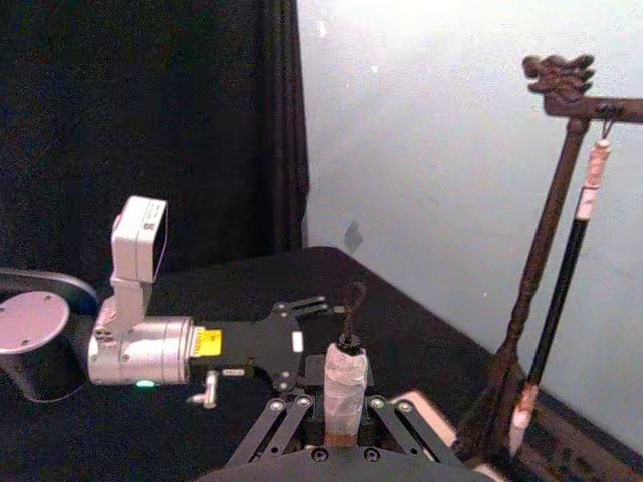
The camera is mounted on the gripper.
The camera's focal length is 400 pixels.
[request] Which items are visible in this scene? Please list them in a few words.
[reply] Robotic arm, grippers, wrapped handle with loop, carved wooden stand, hanging brush-like object, black curtain, pale wall
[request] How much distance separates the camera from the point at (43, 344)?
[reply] 28.3 cm.
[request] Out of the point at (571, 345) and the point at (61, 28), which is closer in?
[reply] The point at (571, 345).
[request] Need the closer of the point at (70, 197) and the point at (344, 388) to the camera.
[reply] The point at (344, 388).
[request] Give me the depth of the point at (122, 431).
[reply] 42.3 cm.
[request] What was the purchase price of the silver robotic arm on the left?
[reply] The price of the robotic arm cannot be determined from the photo.
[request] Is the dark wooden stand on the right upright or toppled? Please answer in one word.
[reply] Upright
